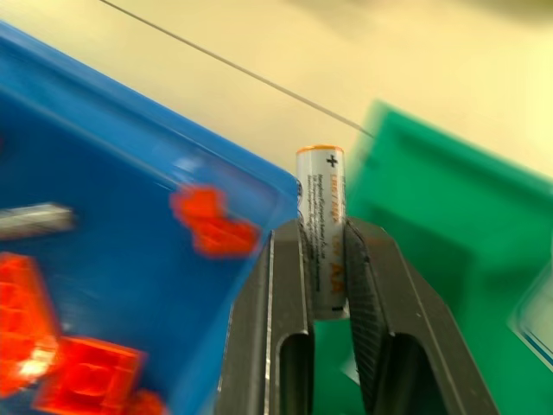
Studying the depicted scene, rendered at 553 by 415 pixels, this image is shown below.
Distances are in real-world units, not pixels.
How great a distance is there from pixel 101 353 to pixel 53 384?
0.02 metres

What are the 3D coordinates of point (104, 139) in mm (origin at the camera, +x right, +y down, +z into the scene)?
(-104, -42, 210)

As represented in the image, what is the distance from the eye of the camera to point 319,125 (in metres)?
0.24

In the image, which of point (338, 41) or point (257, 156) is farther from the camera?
point (338, 41)

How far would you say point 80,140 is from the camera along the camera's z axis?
21.0cm

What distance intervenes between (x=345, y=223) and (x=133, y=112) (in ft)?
0.44

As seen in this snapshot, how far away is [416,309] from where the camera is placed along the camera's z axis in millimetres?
60

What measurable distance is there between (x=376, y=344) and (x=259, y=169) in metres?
0.11

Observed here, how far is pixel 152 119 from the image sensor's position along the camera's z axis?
16.9cm

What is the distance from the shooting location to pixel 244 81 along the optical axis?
0.832 feet

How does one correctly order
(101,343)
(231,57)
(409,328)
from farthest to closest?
(231,57), (101,343), (409,328)

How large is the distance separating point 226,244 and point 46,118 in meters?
0.14

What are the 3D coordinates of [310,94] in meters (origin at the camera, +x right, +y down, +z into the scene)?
(0.029, -0.084, 0.255)

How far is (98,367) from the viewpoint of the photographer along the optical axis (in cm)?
15.5

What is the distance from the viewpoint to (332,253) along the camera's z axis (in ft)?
0.29

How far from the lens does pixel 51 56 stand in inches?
7.89

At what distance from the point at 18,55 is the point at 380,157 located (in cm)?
21.8

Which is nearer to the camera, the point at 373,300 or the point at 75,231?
the point at 373,300

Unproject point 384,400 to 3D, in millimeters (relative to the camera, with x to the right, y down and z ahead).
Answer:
(21, 36, 63)

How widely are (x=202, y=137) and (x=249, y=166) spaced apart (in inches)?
1.09

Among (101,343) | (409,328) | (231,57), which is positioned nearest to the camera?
(409,328)

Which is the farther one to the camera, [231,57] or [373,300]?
[231,57]

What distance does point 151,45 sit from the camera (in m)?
0.26
